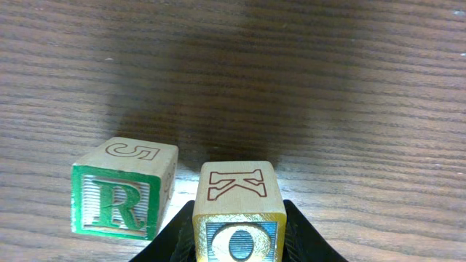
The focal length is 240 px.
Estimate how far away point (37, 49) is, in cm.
9.5
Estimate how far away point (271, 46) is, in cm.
9.8
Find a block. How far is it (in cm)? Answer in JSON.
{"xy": [124, 174], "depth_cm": 8.0}
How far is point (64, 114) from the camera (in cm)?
10.3
